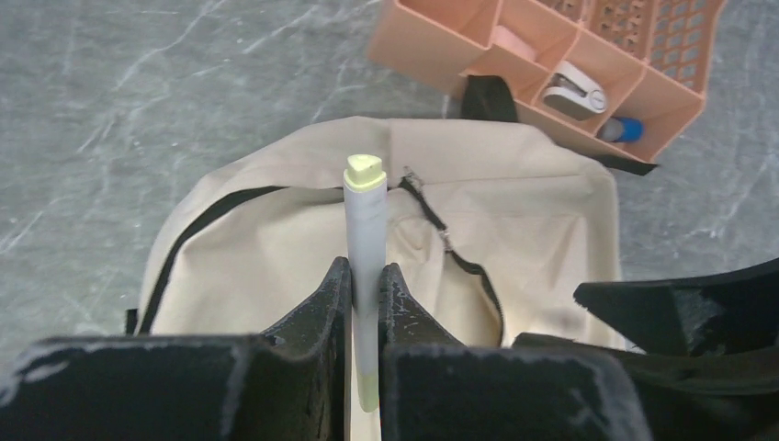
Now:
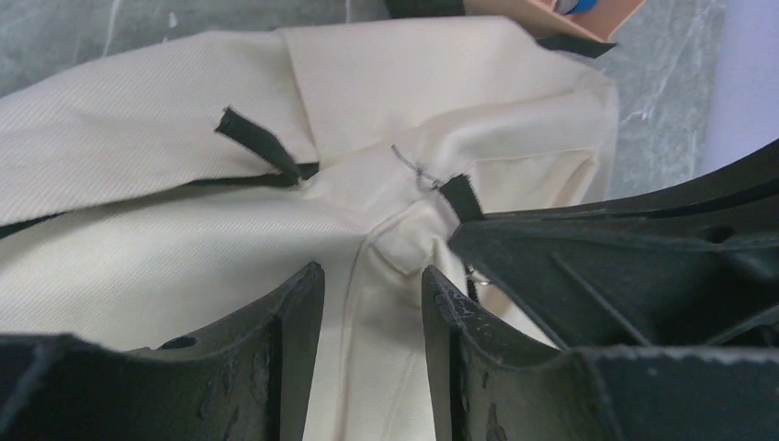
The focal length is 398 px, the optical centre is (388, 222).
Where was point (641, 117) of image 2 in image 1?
[709, 234]
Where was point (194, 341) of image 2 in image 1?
on the gripper
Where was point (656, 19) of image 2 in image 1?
[718, 154]
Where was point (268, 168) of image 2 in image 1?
hidden
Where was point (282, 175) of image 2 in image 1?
hidden
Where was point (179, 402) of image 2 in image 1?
on the gripper
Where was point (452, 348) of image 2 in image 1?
on the gripper
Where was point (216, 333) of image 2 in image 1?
on the gripper
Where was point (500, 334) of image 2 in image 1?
on the gripper
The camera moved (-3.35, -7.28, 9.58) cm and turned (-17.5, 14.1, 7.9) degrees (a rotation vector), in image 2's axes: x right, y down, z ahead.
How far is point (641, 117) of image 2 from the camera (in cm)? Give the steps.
Match in image 1: (709, 234)
Lens distortion: small
Without the rotation = (709, 234) rotated by (17.5, -14.1, -7.9) degrees = (574, 82)
Shift in x = 574 − 641 = -67 px
Pixels from centre = 574 − 388 = 186 px
Depth = (focal length × move right − pixels from centre × move ahead) ÷ shift = (398 × (-3.35) − 186 × 9.58) ÷ (-67) = (-1333.3 − 1781.88) ÷ (-67) = -3115.18 ÷ (-67) = 46.5 cm
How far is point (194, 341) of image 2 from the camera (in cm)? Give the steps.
Match in image 1: it moves with the camera, so can't triangulate
Depth ≈ 7.6 cm
